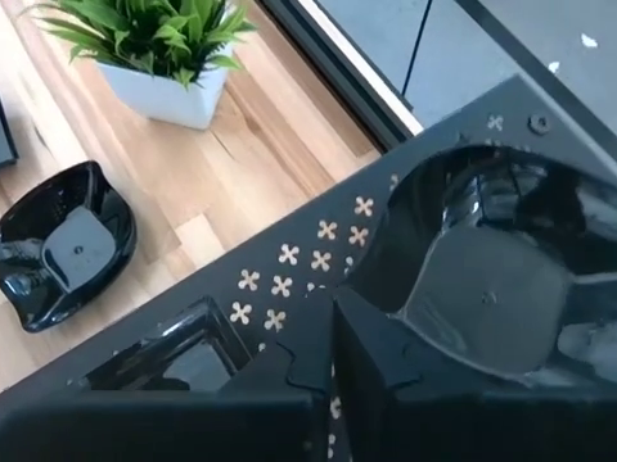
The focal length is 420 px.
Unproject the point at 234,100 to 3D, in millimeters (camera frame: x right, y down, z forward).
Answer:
(-57, -100, 318)

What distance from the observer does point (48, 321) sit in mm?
242

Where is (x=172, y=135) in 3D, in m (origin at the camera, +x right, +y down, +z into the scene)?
(-0.101, -0.071, 0.306)

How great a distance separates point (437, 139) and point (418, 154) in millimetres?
10

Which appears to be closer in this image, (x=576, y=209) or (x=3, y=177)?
(x=576, y=209)

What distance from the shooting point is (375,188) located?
15.2cm

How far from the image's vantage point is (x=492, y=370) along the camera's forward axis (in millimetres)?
128

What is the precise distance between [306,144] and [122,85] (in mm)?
130

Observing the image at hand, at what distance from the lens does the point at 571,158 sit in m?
0.16

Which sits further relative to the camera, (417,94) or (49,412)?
(417,94)

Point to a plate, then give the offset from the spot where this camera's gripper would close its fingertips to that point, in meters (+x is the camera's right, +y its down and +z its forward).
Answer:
(530, 289), offset (0.067, 0.000, 0.030)

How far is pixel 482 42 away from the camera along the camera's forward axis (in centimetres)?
141.1

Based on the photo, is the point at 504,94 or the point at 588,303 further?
the point at 504,94

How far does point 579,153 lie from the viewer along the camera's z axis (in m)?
0.16

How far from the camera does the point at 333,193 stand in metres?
0.15

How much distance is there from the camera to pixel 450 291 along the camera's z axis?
13.7 cm

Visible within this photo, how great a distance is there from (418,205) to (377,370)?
8.2cm
